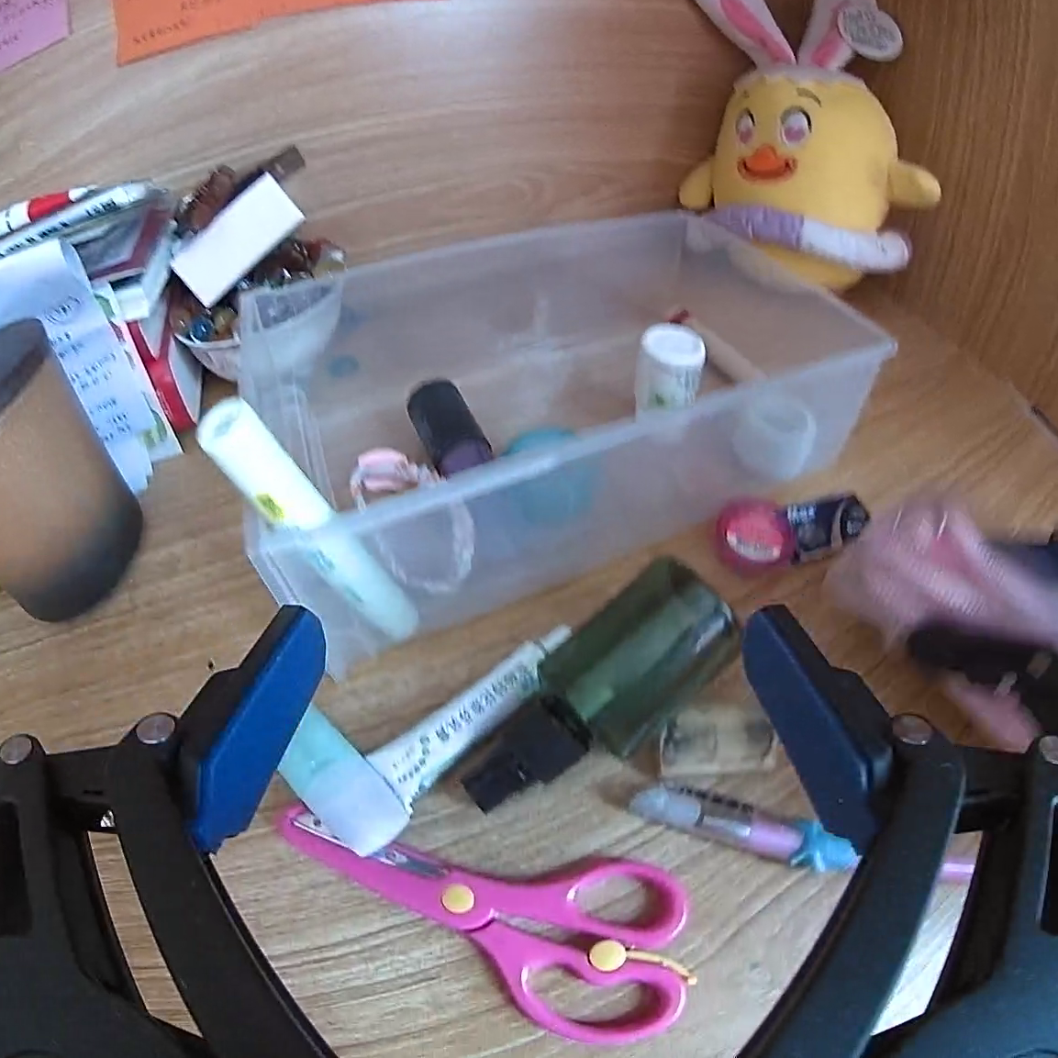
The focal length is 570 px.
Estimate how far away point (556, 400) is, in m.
0.295
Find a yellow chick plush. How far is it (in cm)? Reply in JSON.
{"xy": [802, 160], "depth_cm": 30.6}
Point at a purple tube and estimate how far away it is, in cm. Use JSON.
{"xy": [449, 430], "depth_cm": 23.5}
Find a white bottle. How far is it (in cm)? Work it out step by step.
Position in the image: (666, 368)
Edge pixels: (636, 368), (703, 368)
Apparent size = 703 - 636 = 67 px
Actual size ~ 3.0 cm
Depth = focal length * actual size / apparent size = 570 * 3.0 / 67 = 25.5 cm
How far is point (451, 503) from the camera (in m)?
0.150
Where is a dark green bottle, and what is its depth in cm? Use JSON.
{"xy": [641, 655], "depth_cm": 14.6}
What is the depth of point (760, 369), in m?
0.297
